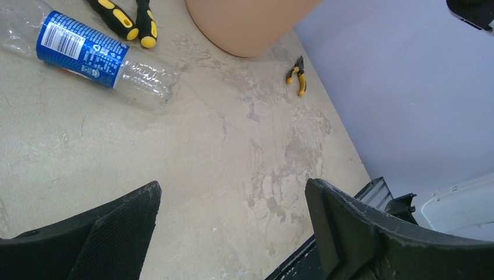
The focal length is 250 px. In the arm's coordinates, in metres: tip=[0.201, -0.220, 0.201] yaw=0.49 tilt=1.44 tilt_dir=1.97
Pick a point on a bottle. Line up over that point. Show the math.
Bottle: at (42, 34)
Spot straight below the gripper: (136, 236)
Gap right in the picture ≈ -0.152 m
Gap up in the picture ≈ 0.166 m
Picture right, in the arm's axes = (cos(yaw), sin(yaw)) = (cos(0.49), sin(0.49)) = (0.882, 0.471)
Picture up, in the arm's axes = (-sin(yaw), cos(yaw)) = (-0.471, 0.882)
Move = gap right × picture right + gap up × picture up = -0.152 × (0.882, 0.471) + 0.166 × (-0.471, 0.882) = (-0.212, 0.075) m
Goal = tip + move = (0.201, -0.220) + (-0.212, 0.075) = (-0.011, -0.145) m
Distance to move = √((-0.212)² + 0.075²) = 0.225 m
Lined up before the move (within 0.02 m)? 0.225 ≥ 0.02, so no
